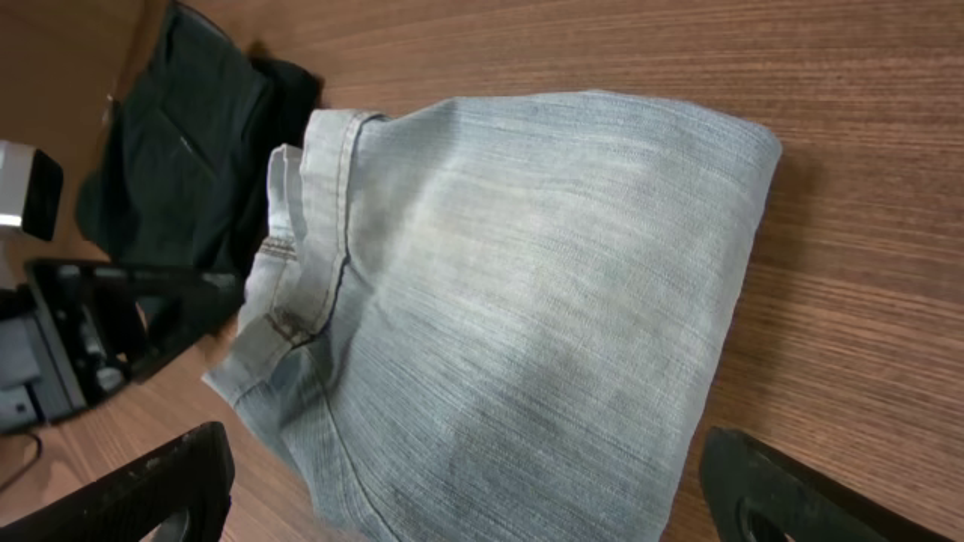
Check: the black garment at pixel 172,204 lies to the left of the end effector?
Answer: yes
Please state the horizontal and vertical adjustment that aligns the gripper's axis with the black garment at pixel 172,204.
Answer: left: 27.6 cm, down: 5.6 cm
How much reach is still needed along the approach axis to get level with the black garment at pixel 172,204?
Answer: approx. 34.6 cm
